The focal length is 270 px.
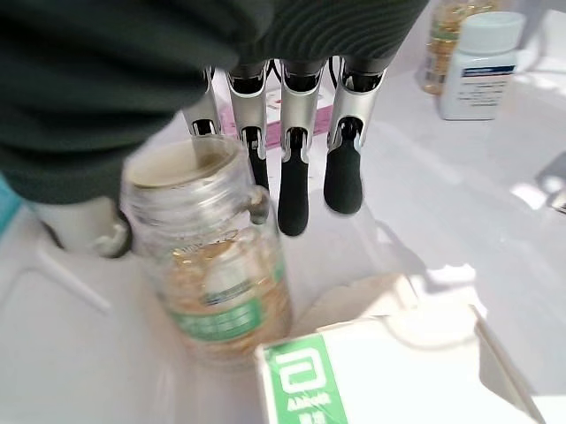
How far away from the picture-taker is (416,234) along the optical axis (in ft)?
0.530

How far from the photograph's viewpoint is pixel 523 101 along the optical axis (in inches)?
8.82

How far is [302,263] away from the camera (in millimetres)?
167

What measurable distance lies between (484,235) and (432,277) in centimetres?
4.2

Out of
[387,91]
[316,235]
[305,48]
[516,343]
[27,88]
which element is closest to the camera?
[27,88]

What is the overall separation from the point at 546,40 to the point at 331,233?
0.264 m

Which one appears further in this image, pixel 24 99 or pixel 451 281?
pixel 451 281

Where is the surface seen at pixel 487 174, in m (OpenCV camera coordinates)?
(0.139, -0.028, 0.181)

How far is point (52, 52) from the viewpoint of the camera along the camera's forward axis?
35 mm

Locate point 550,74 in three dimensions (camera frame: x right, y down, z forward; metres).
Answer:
(0.236, -0.124, 0.231)

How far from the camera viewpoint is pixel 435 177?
0.189m

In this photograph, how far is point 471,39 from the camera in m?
0.195

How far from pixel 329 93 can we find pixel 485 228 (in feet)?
0.556

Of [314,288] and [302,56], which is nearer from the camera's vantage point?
[302,56]

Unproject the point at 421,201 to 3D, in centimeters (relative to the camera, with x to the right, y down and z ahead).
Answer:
(9.3, -0.9, 17.7)

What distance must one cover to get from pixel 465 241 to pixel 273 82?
0.723ft

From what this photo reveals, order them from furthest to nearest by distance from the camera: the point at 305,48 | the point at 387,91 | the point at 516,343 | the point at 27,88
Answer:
the point at 387,91, the point at 516,343, the point at 305,48, the point at 27,88

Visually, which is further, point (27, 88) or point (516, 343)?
point (516, 343)

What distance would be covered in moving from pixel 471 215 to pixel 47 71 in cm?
19.4

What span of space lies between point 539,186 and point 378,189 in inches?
3.66

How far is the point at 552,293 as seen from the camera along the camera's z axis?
0.123m

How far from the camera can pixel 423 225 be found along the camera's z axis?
0.165m

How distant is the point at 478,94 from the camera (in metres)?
0.211
